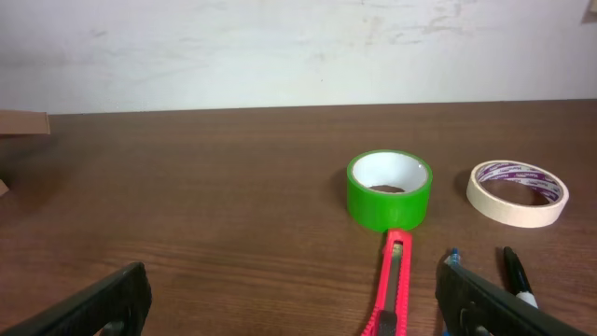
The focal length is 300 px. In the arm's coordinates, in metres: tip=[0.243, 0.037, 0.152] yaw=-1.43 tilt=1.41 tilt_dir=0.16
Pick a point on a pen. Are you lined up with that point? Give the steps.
Pen: pixel (515, 271)
Where the gripper would land if it went straight down: below the picture
Error right in the picture: about 0.175 m
Error up in the picture: about 0.110 m
Picture right, in the arm's axes = (cos(yaw), sin(yaw)) = (cos(-1.43), sin(-1.43)) = (0.140, -0.990)
Picture up, in the arm's axes = (-sin(yaw), cos(yaw)) = (0.990, 0.140)
Move = error right * picture right + error up * picture up = 0.175 * (0.140, -0.990) + 0.110 * (0.990, 0.140) = (0.133, -0.158) m
Goal = tip + move = (0.243, 0.037) + (0.133, -0.158) = (0.376, -0.121) m
Length of the move = sqrt(0.133^2 + (-0.158)^2) = 0.207 m
Lined up (within 0.02 m)? 0.207 >= 0.02, so no
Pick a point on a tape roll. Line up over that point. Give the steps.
Tape roll: pixel (384, 210)
Where the gripper would land if it went straight down: below the picture
Error right in the picture: about 0.075 m
Error up in the picture: about 0.172 m
Picture right, in the arm's axes = (cos(yaw), sin(yaw)) = (cos(-1.43), sin(-1.43)) = (0.140, -0.990)
Picture up, in the arm's axes = (-sin(yaw), cos(yaw)) = (0.990, 0.140)
Move = error right * picture right + error up * picture up = 0.075 * (0.140, -0.990) + 0.172 * (0.990, 0.140) = (0.181, -0.050) m
Goal = tip + move = (0.243, 0.037) + (0.181, -0.050) = (0.424, -0.013) m
Length of the move = sqrt(0.181^2 + (-0.050)^2) = 0.188 m
Lined up already (within 0.02 m)? 0.188 >= 0.02, so no
